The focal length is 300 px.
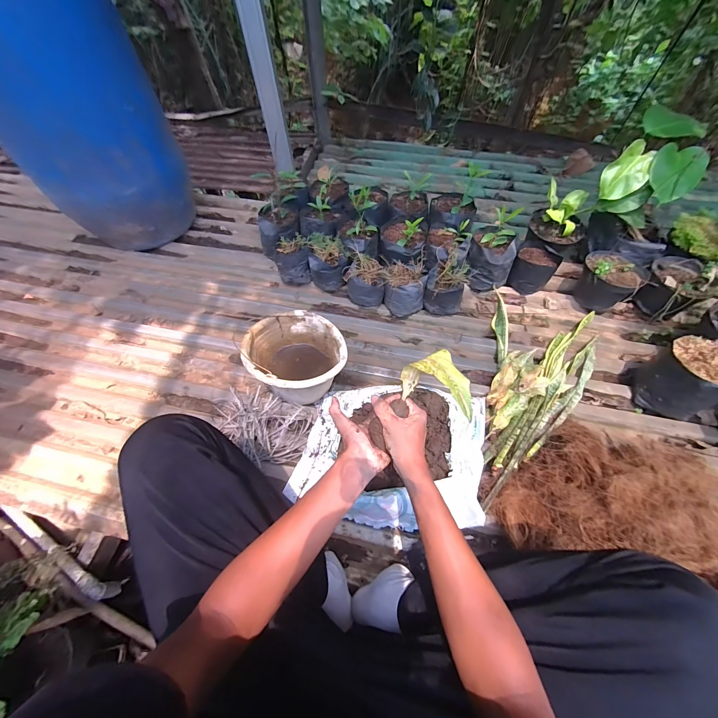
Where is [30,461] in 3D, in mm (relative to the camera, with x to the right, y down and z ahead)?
(-830, 259, 765)

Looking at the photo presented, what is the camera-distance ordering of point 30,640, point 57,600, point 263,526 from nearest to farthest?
point 263,526 → point 30,640 → point 57,600

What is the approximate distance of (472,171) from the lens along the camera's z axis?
141.3 cm

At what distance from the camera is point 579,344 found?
884mm

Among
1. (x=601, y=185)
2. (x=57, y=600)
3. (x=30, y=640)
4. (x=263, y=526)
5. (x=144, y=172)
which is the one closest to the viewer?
(x=263, y=526)

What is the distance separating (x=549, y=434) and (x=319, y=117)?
1741 mm

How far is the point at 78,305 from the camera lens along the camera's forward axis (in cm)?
101.8

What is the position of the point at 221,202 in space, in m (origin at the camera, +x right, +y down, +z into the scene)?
(-0.609, -0.693, 1.339)

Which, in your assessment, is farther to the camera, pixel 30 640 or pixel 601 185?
pixel 601 185

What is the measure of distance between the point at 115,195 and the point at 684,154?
168.3cm

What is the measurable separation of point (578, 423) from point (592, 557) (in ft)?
1.683

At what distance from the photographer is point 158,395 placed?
2.815 ft

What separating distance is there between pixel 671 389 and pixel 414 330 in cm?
65.1

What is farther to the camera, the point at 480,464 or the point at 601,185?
the point at 601,185

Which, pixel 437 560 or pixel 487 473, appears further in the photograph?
pixel 487 473

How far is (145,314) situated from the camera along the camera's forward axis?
40.26 inches

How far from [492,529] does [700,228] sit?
107.4 centimetres

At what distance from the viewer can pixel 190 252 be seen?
115.5 centimetres

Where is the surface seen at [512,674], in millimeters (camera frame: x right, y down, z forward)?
(148, 305, 292)

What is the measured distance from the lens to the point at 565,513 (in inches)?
22.77

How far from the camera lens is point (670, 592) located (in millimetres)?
293

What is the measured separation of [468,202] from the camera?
1033 millimetres

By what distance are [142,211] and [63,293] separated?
399mm
